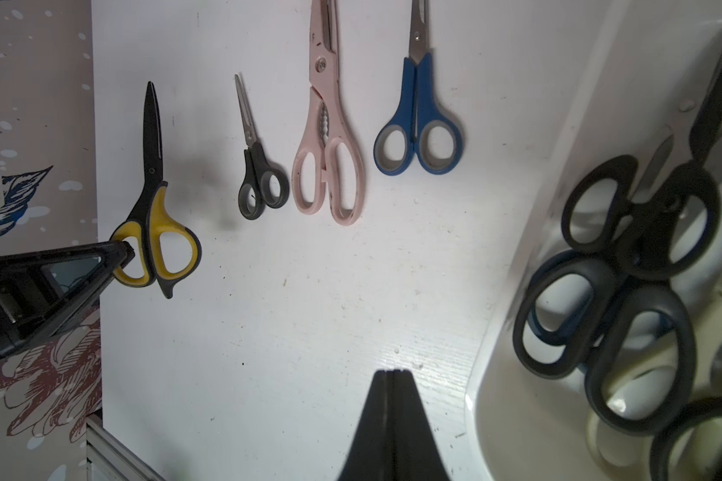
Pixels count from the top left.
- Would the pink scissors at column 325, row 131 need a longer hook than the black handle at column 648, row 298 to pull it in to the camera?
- Yes
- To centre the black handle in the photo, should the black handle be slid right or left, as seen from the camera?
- Left
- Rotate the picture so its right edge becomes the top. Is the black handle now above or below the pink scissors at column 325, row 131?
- Above
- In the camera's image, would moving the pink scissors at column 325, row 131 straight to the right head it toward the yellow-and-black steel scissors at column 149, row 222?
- No
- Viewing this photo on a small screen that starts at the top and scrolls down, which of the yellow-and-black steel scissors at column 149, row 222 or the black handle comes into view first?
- The yellow-and-black steel scissors
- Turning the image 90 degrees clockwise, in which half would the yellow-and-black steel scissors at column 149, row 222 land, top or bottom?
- Top
